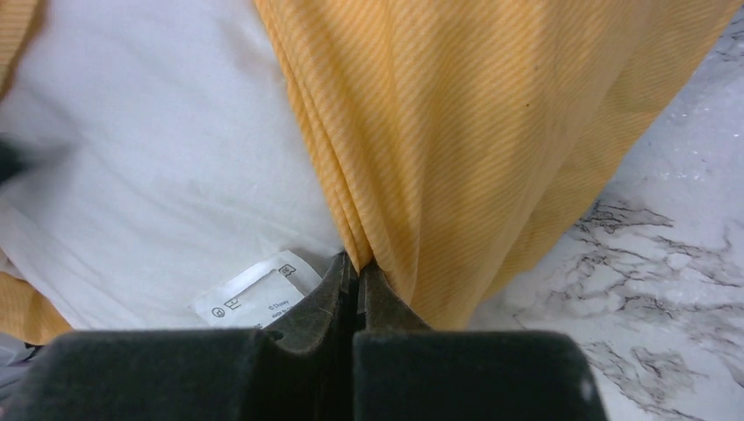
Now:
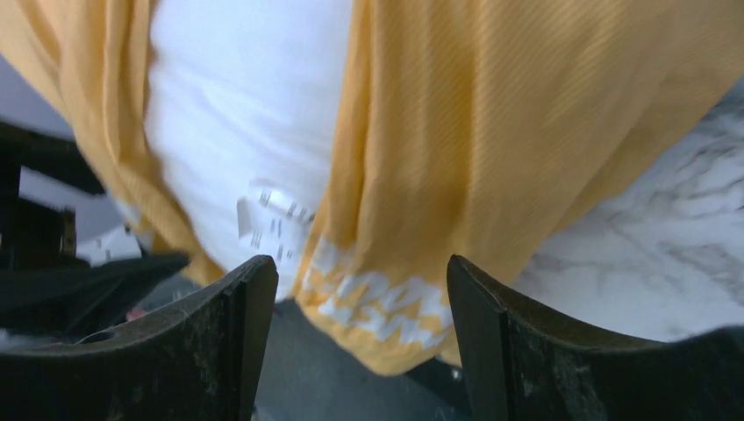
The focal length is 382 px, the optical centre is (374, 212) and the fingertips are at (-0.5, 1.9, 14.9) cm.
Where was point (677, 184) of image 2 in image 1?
[568, 286]
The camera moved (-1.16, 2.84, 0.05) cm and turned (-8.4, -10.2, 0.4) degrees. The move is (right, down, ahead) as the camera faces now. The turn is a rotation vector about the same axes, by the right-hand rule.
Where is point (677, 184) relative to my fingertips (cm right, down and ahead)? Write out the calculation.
Match in image 1: (568, 286)
Lens distortion: small
Without the rotation = (568, 286) rotated by (8.4, 10.2, -0.4) degrees = (659, 232)
Disparity in y = 232 − 184 = 48 px
Pixels from centre = 232 − 212 = 20 px
Depth = (focal length × move down − pixels from centre × move ahead) / disparity = (382 × 2.84 − 20 × 0.05) / 48 = (1084.88 − 1) / 48 = 1083.88 / 48 = 22.6 cm
Right of the camera ≈ 18.3 cm
Down from the camera ≈ -1.7 cm
From the fingertips = (right, down, depth) − fingertips = (18.3, -1.7, 22.6) − (-0.5, 1.9, 14.9) = (18.8, -3.6, 7.7) cm
Would closing now pinch that exact spot? no
